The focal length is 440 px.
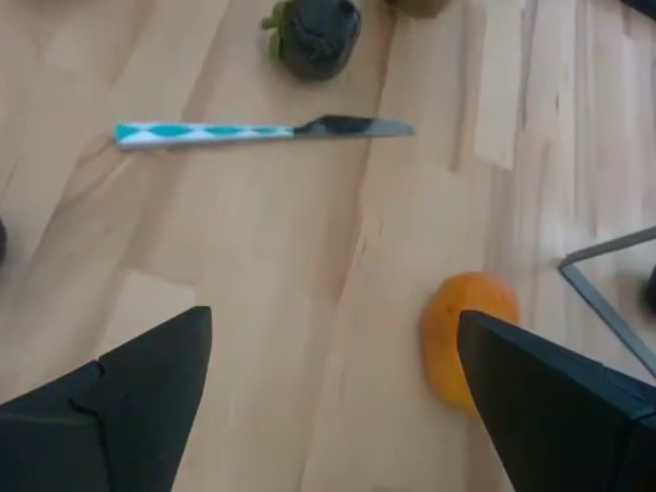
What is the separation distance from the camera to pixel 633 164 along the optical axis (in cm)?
46.7

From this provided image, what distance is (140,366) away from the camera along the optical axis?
7.0cm

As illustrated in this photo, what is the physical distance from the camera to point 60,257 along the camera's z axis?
0.243 metres

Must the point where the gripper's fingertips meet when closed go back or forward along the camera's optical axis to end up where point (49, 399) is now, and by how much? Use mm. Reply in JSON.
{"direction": "back", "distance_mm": 51}

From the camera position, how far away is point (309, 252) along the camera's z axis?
0.302 meters

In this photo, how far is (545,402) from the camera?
0.251 feet

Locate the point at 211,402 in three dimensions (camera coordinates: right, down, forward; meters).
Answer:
(-0.067, 0.090, 0.251)

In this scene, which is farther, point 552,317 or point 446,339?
point 552,317

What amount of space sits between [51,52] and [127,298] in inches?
6.69

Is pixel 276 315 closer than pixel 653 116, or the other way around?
pixel 276 315

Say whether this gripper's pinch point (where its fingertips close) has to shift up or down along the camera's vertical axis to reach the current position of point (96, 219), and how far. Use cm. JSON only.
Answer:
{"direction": "up", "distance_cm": 3.5}

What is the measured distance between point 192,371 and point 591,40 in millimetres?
583

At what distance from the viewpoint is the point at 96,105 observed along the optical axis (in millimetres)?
276

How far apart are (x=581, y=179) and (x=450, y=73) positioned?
161mm

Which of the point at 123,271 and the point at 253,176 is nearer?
the point at 123,271

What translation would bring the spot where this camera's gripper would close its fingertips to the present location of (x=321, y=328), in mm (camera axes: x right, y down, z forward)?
(-9, 35, 180)

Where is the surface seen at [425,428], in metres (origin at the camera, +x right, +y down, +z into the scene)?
(0.064, 0.121, 0.296)

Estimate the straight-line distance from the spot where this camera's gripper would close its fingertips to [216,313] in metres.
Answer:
0.174

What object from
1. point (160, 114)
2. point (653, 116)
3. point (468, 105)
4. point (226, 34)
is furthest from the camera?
point (653, 116)

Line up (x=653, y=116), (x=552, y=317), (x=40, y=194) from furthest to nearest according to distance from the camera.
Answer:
(x=653, y=116)
(x=552, y=317)
(x=40, y=194)

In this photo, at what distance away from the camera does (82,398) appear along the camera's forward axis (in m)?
0.060

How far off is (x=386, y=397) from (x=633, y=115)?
1.399 feet

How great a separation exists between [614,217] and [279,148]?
1.076ft

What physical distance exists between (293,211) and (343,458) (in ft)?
0.530

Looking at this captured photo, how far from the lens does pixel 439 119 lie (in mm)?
384

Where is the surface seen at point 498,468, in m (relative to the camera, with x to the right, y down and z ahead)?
(0.116, 0.152, 0.308)

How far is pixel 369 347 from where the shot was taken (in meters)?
0.298
